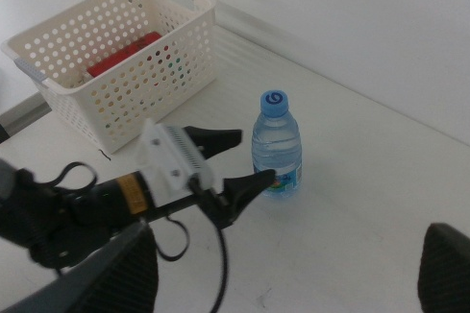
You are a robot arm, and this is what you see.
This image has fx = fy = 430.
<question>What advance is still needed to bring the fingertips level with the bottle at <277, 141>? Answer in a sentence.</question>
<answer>In the gripper's forward direction, the gap from the tips to the bottle at <277, 141> measures 14.6 inches.</answer>
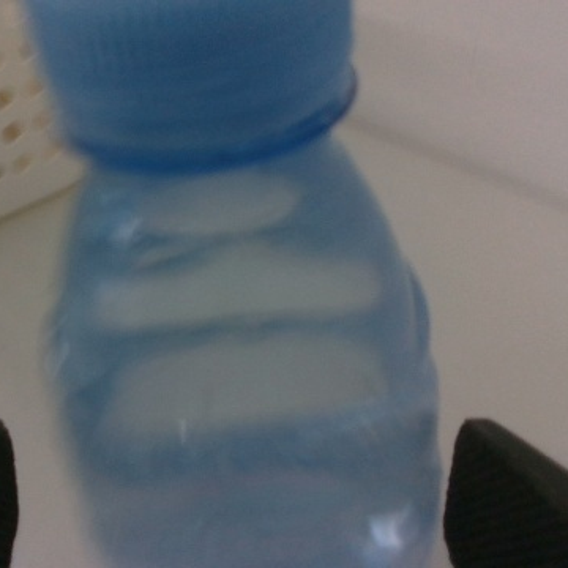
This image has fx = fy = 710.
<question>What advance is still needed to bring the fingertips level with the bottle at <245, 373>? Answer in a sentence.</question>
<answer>In the gripper's forward direction, the gap from the tips to the bottle at <245, 373> measures 5.2 inches.</answer>
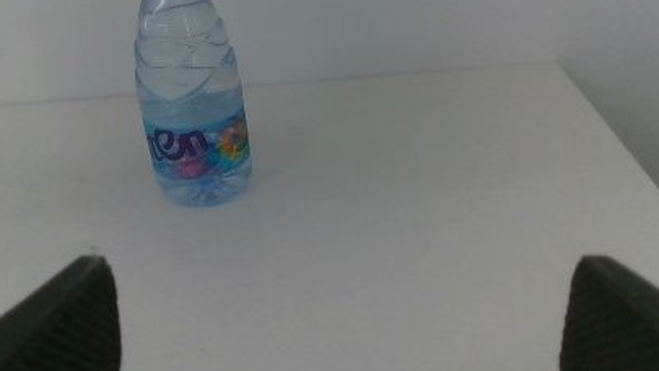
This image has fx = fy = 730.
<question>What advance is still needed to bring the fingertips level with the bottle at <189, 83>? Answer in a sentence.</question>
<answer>In the gripper's forward direction, the gap from the tips to the bottle at <189, 83> measures 12.7 inches.</answer>
